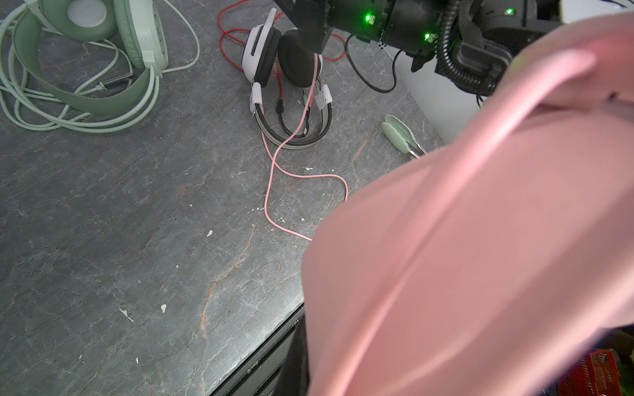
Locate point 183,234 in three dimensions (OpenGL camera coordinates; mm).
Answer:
(-213, -50, -359)

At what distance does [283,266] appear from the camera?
402 millimetres

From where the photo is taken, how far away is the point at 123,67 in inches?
15.15

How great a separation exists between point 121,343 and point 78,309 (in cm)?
7.1

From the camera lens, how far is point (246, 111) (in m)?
0.448

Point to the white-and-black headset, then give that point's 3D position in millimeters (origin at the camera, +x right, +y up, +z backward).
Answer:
[264, 58], at (-88, 236, -391)

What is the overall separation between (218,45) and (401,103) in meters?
0.471

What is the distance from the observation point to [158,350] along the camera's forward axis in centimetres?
31.5

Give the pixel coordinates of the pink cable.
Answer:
[316,175]

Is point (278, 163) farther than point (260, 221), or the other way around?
point (278, 163)

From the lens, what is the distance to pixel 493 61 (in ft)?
0.585

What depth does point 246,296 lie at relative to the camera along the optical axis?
370 millimetres

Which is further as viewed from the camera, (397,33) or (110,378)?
(110,378)

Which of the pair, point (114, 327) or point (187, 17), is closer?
point (114, 327)

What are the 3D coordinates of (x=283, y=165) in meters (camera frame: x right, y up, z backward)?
(-0.064, 0.067, -0.448)

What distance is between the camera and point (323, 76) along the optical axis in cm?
54.2

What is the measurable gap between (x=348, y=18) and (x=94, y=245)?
1.392 feet

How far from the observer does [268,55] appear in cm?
39.1

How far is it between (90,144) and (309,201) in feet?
1.194
